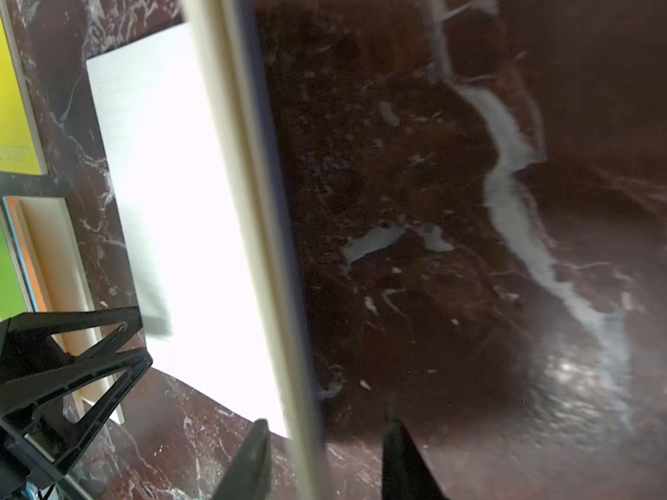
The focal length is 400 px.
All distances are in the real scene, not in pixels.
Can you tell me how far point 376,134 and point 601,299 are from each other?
0.088m

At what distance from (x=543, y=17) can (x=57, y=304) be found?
46.1 cm

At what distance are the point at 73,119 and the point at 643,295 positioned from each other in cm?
34.4

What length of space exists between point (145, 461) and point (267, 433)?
0.372 meters

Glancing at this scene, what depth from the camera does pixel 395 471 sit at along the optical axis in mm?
82

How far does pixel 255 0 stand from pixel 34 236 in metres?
0.361

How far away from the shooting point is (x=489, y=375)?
155 millimetres

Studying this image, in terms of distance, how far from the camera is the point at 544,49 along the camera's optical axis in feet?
0.363

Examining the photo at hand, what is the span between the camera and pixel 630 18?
9.8 cm

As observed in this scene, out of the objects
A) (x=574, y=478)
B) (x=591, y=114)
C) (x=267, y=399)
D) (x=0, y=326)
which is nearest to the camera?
(x=591, y=114)

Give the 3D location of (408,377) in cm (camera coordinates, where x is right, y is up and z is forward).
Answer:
(3.2, -5.1, 17.8)

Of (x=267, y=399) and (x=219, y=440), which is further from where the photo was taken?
(x=219, y=440)

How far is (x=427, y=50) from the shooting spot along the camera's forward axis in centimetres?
12.8

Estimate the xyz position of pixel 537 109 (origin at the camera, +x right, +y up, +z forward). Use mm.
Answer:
(61, 39, 117)

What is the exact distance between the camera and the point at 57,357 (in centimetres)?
28.8

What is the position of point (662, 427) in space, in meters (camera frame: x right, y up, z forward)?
(0.099, -0.049, 0.127)

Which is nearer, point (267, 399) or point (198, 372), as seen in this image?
point (267, 399)

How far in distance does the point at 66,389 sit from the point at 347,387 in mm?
172

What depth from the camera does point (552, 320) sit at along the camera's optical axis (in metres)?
0.135

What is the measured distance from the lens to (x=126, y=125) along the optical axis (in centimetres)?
24.5

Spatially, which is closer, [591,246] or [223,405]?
[591,246]

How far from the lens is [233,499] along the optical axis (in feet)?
0.239

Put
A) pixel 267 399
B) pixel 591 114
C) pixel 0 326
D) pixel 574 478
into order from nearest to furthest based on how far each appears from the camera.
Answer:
pixel 591 114 < pixel 574 478 < pixel 267 399 < pixel 0 326
